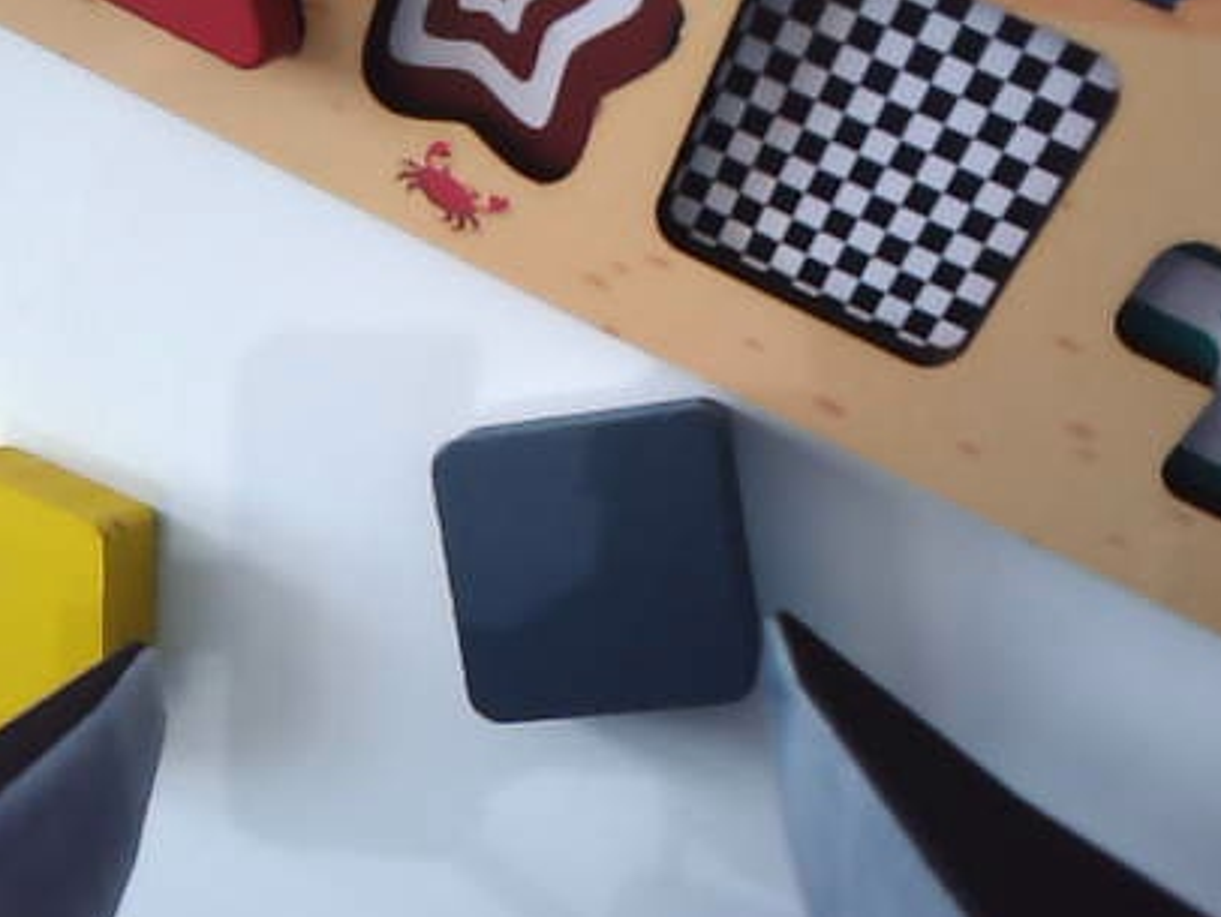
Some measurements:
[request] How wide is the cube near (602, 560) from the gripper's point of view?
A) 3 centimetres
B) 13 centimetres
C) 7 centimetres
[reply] A)
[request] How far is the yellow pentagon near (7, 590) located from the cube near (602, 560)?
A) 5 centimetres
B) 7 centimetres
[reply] B)
